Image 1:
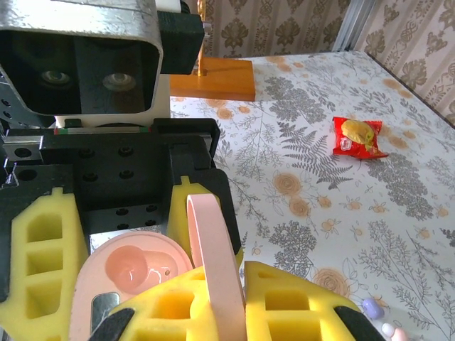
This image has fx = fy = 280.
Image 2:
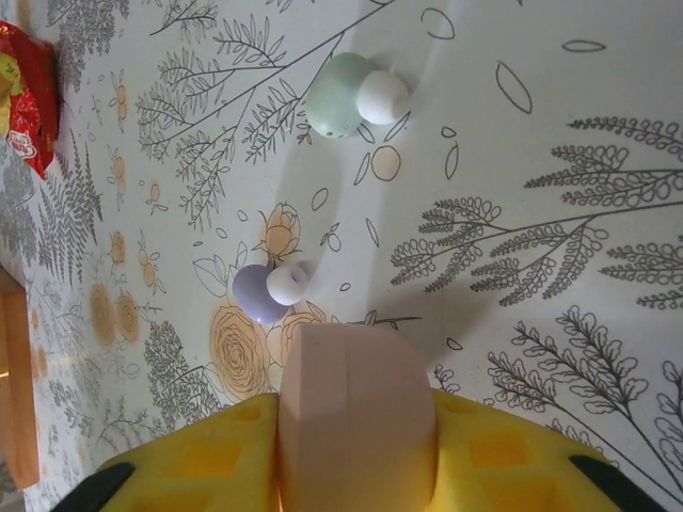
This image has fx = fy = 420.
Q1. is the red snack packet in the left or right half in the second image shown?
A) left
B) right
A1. A

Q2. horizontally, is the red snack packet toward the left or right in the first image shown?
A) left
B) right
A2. B

